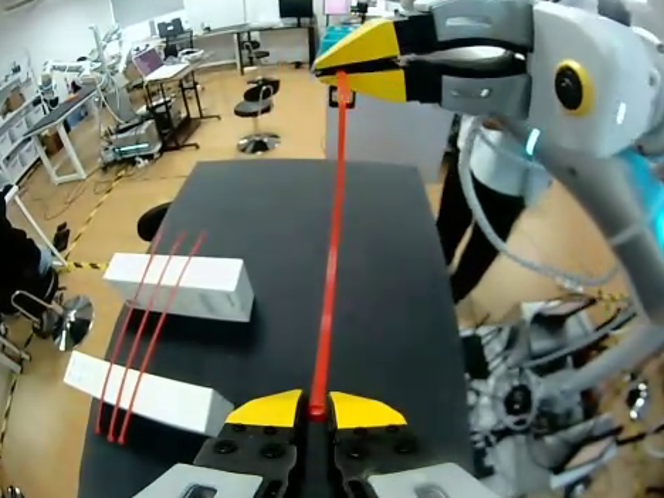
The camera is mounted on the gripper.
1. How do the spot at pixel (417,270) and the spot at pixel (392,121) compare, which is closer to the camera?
the spot at pixel (417,270)
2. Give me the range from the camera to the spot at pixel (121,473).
0.31 meters
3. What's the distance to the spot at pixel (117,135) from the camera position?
2.08 meters
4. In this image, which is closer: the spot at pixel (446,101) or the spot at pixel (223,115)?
the spot at pixel (446,101)
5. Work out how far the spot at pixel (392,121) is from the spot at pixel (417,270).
1.38 meters
